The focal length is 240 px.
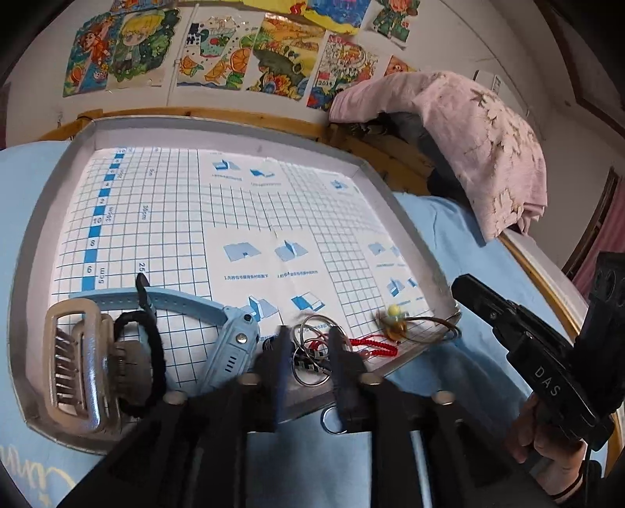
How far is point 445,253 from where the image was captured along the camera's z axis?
30.2cm

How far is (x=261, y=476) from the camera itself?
9.2cm

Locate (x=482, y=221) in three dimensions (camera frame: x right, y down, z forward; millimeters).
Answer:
(304, -88, 335)

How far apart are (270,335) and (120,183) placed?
170mm

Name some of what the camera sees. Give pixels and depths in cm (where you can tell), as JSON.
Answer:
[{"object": "blue watch", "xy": [234, 336], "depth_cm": 9.6}, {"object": "silver wire rings", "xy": [313, 344]}, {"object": "grey tray", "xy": [391, 195], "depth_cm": 29.0}, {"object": "small ring", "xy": [333, 420]}, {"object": "brown cord", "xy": [434, 324]}, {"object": "red cord", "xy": [367, 341]}]

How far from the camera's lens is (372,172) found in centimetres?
30.8

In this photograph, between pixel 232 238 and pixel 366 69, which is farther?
pixel 366 69

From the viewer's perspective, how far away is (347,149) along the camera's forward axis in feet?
2.95

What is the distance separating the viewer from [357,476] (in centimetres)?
10.3

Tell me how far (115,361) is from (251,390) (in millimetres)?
62

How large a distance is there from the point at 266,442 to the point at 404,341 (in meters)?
0.14

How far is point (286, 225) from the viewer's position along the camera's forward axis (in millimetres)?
206

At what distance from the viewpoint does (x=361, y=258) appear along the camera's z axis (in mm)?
230

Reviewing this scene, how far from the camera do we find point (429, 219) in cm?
35.0

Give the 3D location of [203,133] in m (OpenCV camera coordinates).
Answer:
(-0.110, -0.144, 0.203)

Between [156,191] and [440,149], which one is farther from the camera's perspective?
[440,149]

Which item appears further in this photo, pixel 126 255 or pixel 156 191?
pixel 156 191

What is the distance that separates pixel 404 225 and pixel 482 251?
0.18 m
